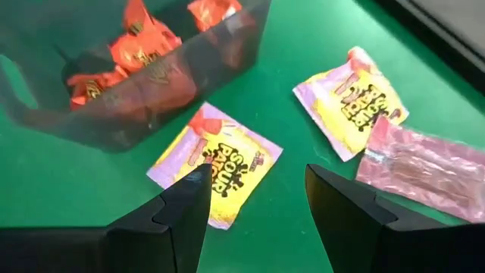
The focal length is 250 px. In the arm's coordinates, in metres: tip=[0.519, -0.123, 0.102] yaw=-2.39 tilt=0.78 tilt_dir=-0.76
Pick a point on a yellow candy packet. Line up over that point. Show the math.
Yellow candy packet: pixel (216, 141)
Spot straight below the gripper: (262, 209)
Offset right in the picture ≈ -0.037 m
Offset up in the picture ≈ 0.054 m
Picture right, in the arm's axes = (cos(yaw), sin(yaw)) = (cos(-2.39), sin(-2.39)) = (-0.731, -0.683)
Picture up, in the arm's axes = (-sin(yaw), cos(yaw)) = (0.683, -0.731)
Move = offset right × picture right + offset up × picture up = -0.037 × (-0.731, -0.683) + 0.054 × (0.683, -0.731) = (0.064, -0.014) m
New position = tip + move = (0.519, -0.123) + (0.064, -0.014) = (0.583, -0.137) m
Distance to move = √(0.064² + (-0.014)²) = 0.066 m
Lined up before moving (within 0.02 m)? 0.066 ≥ 0.02, so no
